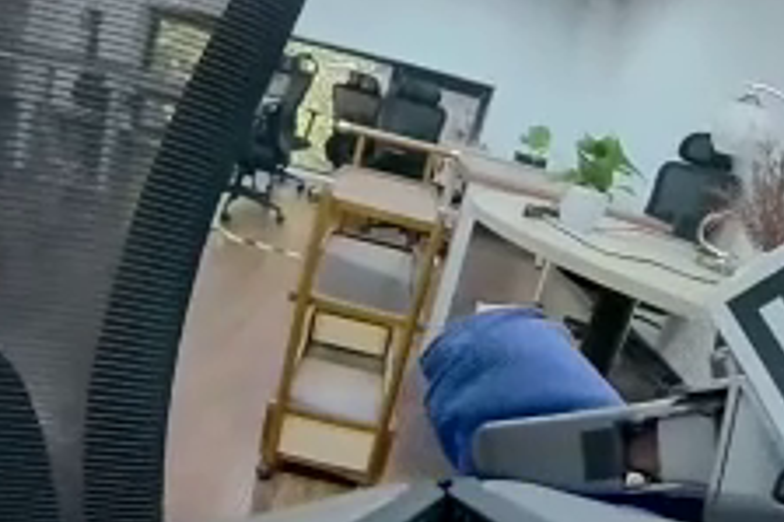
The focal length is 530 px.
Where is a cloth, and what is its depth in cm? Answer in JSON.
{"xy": [516, 376], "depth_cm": 23.9}
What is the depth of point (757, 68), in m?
2.185
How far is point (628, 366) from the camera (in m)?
2.470
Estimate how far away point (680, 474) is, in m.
0.172
